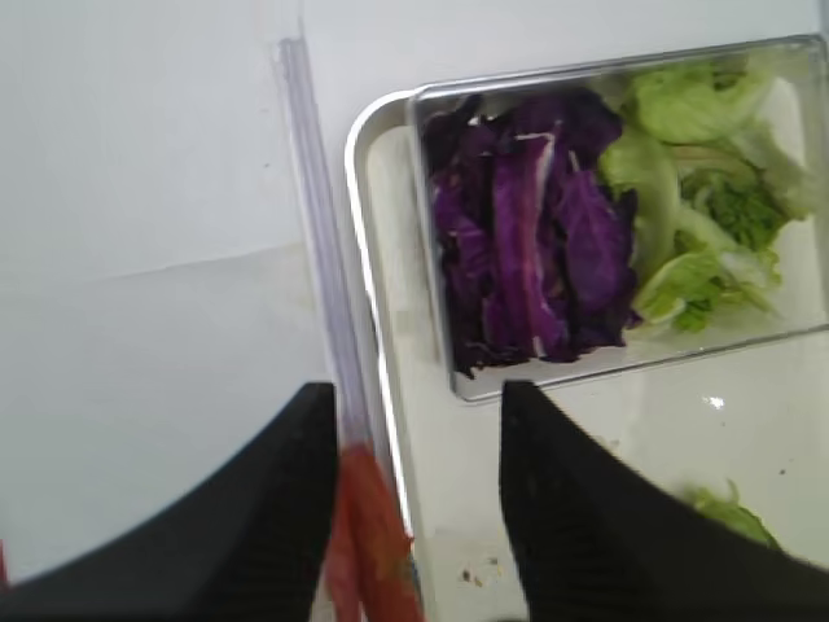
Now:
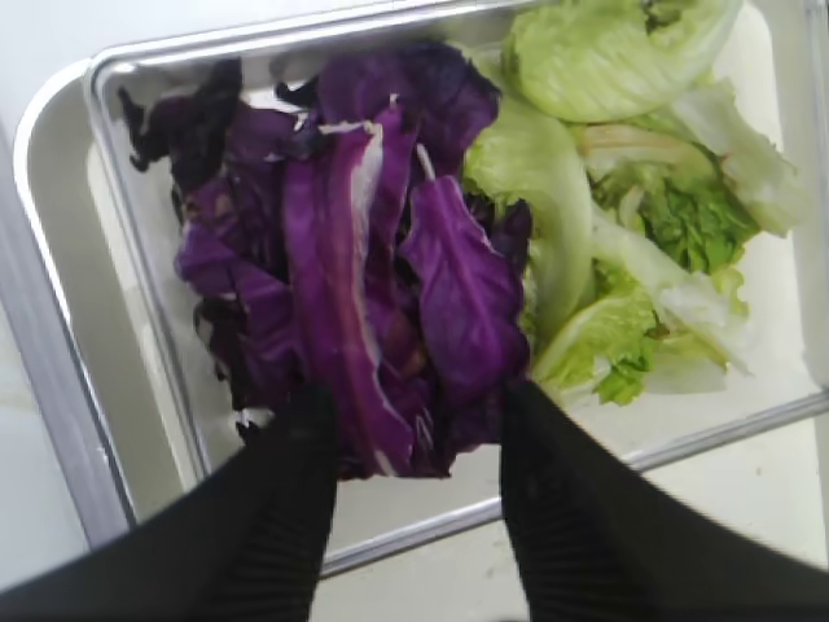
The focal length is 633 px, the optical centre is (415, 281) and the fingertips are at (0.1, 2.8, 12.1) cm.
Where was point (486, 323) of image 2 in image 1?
[607, 262]
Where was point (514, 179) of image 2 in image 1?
[629, 175]
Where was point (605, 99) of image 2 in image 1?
[688, 129]
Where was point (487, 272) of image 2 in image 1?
[610, 231]
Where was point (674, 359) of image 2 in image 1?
[729, 306]
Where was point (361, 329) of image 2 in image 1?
[534, 254]
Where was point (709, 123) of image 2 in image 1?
[754, 149]
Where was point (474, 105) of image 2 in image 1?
[606, 128]
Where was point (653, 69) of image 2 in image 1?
[718, 113]
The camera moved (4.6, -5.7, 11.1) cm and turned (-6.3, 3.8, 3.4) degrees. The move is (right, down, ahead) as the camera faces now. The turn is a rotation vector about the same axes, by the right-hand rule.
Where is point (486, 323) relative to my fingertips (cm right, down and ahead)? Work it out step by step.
Same point in image 1: (607, 262)
Lens distortion: small
Corrected for the turn = (607, 262) rotated by (6.3, -3.8, -3.4) degrees = (560, 183)
Parallax in y = 183 − 323 = -140 px
Pixels from centre = 183 − 281 = -98 px
Depth = (focal length × move down − pixels from centre × move ahead) / parallax = (633 × (-5.7) − (-98) × 11.1) / (-140) = (-3608.1 − (-1087.8)) / (-140) = -2520.3 / (-140) = 18.0 cm
Right of the camera = (x − centre x) × depth / focal length = (486 − 415) × 18.0 / 633 = 2.0 cm
Down from the camera = (y − centre y) × depth / focal length = (323 − 281) × 18.0 / 633 = 1.2 cm
From the fingertips = (right, down, depth) − fingertips = (2.0, 1.2, 18.0) − (0.1, 2.8, 12.1) = (1.9, -1.6, 5.9) cm
Between the fingers? no
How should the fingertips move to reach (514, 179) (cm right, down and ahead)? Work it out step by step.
Same point in image 1: (629, 175)
Lens distortion: small
Corrected for the turn = (629, 175) rotated by (6.3, -3.8, -3.4) degrees = (579, 93)
Parallax in y = 93 − 179 = -86 px
Pixels from centre = 93 − 281 = -188 px
Depth = (focal length × move down − pixels from centre × move ahead) / parallax = (633 × (-5.7) − (-188) × 11.1) / (-86) = (-3608.1 − (-2086.8)) / (-86) = -1521.3 / (-86) = 17.7 cm
Right of the camera = (x − centre x) × depth / focal length = (514 − 415) × 17.7 / 633 = 2.8 cm
Down from the camera = (y − centre y) × depth / focal length = (179 − 281) × 17.7 / 633 = -2.9 cm
From the fingertips = (right, down, depth) − fingertips = (2.8, -2.9, 17.7) − (0.1, 2.8, 12.1) = (2.7, -5.7, 5.6) cm
Between the fingers? no
